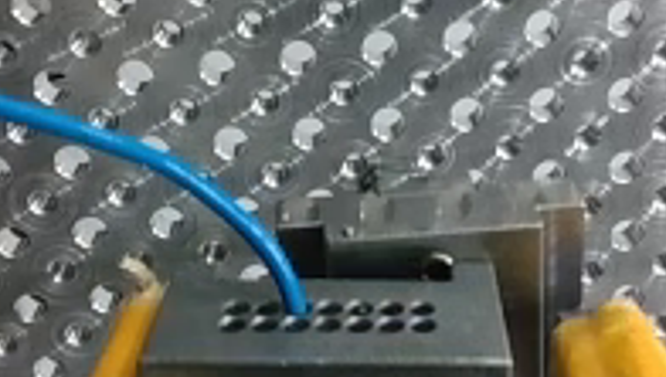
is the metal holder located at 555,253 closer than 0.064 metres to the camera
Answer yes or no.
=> no
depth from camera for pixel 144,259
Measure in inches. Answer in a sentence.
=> The camera sees pixel 144,259 at a depth of 10.7 inches.
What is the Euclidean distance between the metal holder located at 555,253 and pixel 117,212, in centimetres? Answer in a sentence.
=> Measured point to point, the metal holder located at 555,253 and pixel 117,212 are 16.1 centimetres apart.
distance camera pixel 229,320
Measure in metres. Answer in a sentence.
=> The camera sees pixel 229,320 at a depth of 0.121 metres.
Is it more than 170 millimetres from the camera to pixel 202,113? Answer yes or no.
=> yes
